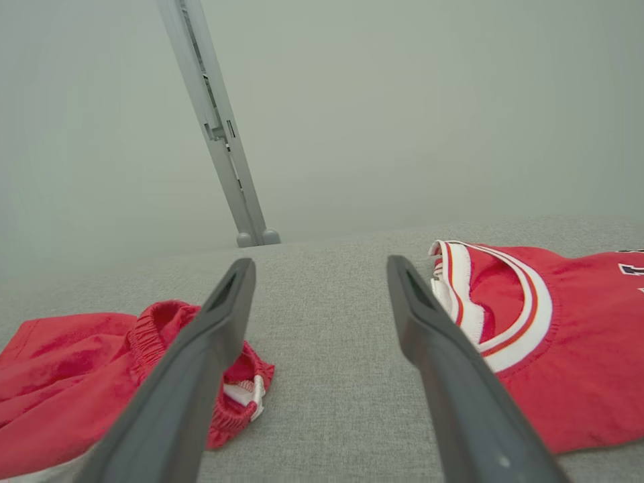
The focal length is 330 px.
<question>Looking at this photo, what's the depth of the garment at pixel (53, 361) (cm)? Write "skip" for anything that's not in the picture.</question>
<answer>26.0 cm</answer>
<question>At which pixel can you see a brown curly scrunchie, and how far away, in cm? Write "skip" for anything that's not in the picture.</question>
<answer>skip</answer>
